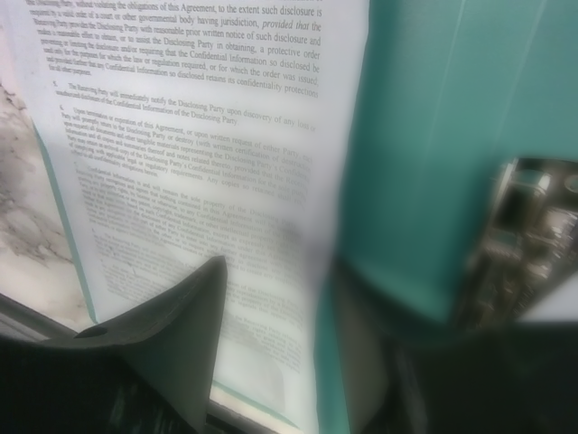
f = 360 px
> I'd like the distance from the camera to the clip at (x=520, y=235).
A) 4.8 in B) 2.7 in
A) 4.8 in
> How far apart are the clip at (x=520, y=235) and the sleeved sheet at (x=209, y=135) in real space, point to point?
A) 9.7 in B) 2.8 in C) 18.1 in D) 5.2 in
D) 5.2 in
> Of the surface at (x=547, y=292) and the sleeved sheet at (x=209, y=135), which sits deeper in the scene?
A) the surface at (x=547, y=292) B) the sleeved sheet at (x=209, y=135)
B) the sleeved sheet at (x=209, y=135)
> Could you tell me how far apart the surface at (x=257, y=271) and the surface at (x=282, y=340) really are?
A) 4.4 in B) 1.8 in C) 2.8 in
B) 1.8 in
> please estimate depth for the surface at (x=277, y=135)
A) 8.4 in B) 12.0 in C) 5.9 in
C) 5.9 in
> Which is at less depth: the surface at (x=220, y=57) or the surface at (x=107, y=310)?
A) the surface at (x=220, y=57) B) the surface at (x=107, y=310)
A) the surface at (x=220, y=57)
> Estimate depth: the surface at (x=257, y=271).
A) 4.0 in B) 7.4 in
B) 7.4 in
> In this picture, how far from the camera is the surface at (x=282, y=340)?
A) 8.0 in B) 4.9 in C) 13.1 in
A) 8.0 in
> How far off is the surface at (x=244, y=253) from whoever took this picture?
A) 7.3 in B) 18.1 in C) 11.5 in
A) 7.3 in
